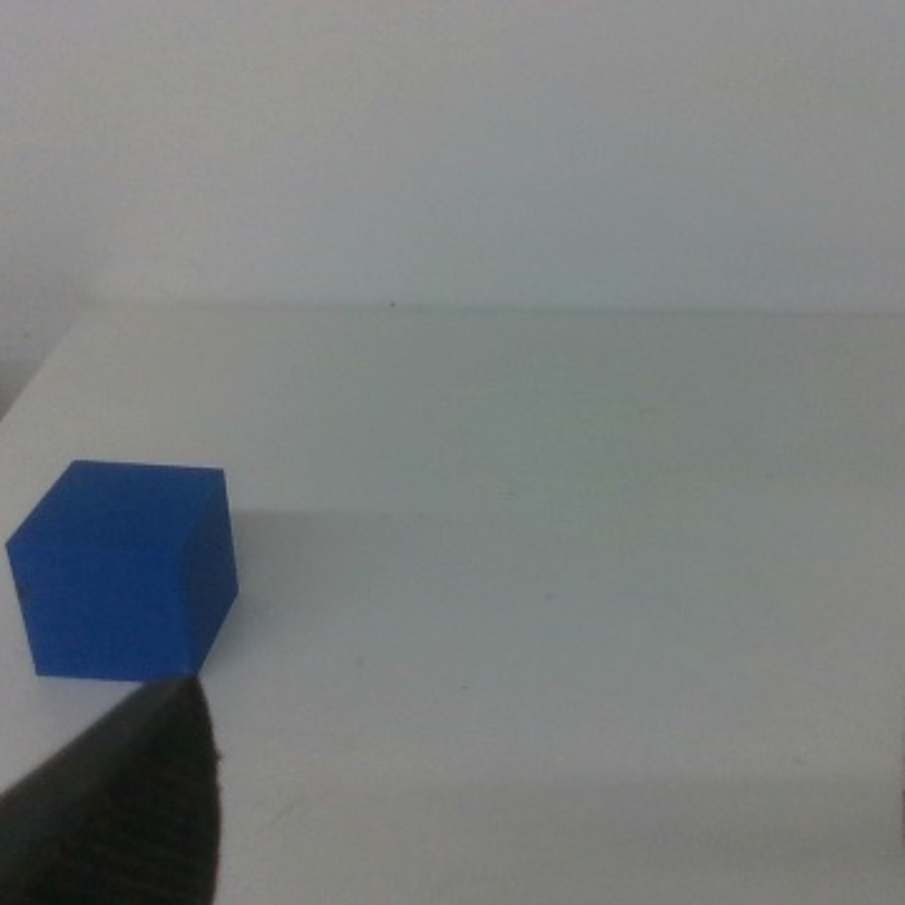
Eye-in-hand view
Edge to edge, how wide is the blue cube near (121,571)? 0.071 m
